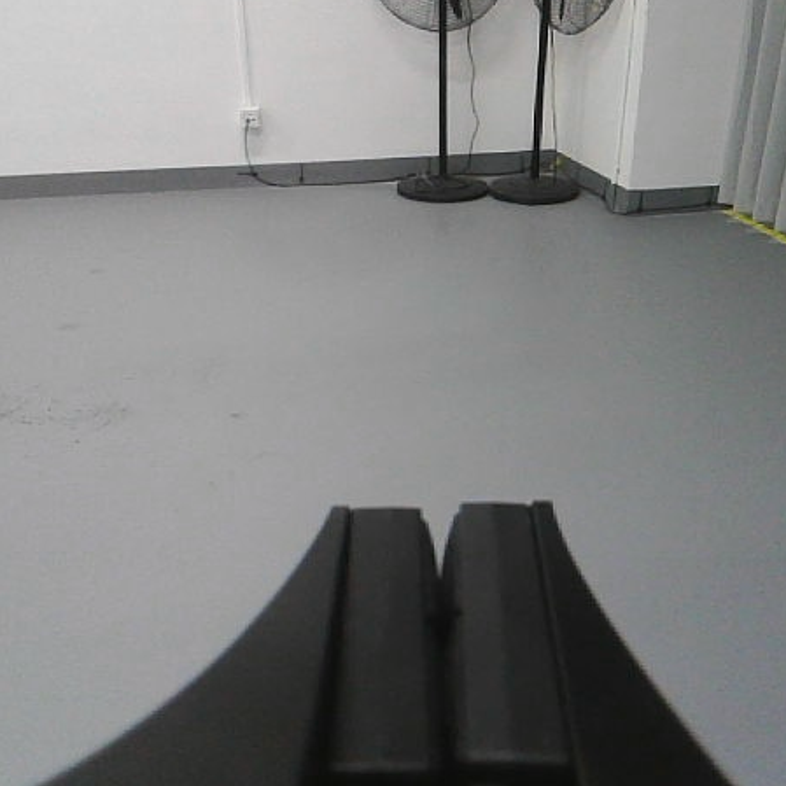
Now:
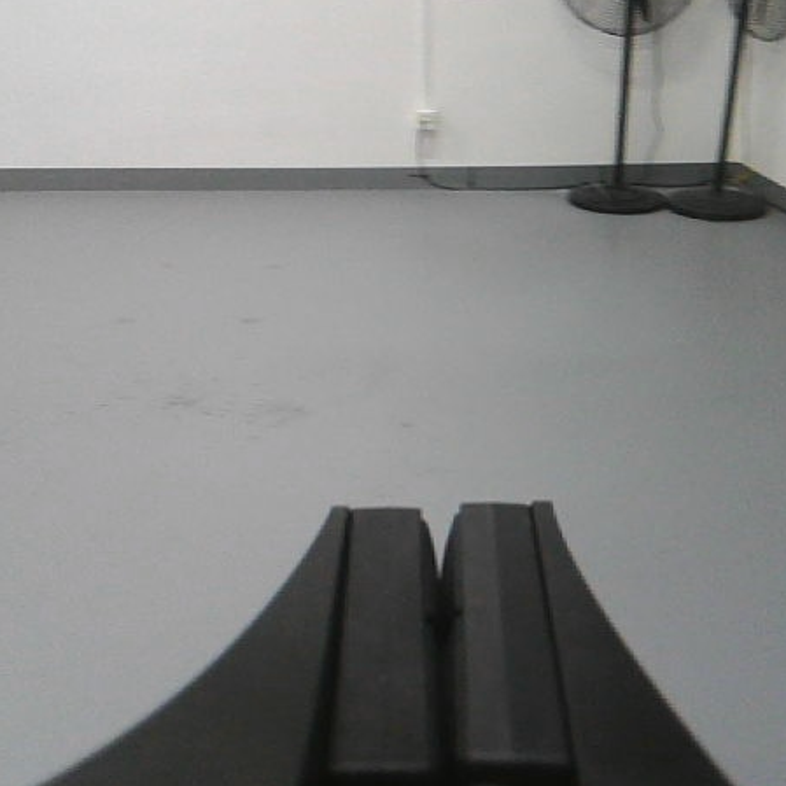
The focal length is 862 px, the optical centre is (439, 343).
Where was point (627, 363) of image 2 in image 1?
[452, 341]
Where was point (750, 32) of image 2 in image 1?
[554, 27]
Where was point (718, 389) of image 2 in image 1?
[534, 359]
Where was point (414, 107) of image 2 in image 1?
[238, 105]
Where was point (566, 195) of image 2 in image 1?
[394, 186]
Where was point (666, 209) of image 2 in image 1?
[488, 196]
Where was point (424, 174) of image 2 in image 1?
[254, 171]
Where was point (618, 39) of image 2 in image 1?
[433, 34]
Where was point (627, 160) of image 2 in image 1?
[450, 151]
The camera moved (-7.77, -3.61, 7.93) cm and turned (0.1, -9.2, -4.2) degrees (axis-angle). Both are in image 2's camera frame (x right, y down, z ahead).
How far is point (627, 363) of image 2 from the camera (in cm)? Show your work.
Same point in image 1: (452, 341)
Lens distortion: small
Corrected for the turn = (452, 341) rotated by (-0.1, 9.2, 4.2) degrees = (592, 349)
Parallax in x = 592 - 627 = -35 px
Pixels from centre = 592 - 439 = 153 px
Depth = (focal length * move right - pixels from centre * move ahead) / parallax = (862 * (-7.77) - 153 * 7.93) / (-35) = (-6697.74 - 1213.29) / (-35) = -7911.03 / (-35) = 226.0 cm
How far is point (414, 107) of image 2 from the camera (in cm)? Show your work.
Same point in image 1: (238, 105)
Lens distortion: small
Corrected for the turn = (238, 105) rotated by (-0.1, 9.2, 4.2) degrees = (397, 103)
Parallax in x = 397 - 414 = -17 px
Pixels from centre = 397 - 439 = -42 px
Depth = (focal length * move right - pixels from centre * move ahead) / parallax = (862 * (-7.77) - (-42) * 7.93) / (-17) = (-6697.74 - (-333.06)) / (-17) = -6364.68 / (-17) = 374.4 cm
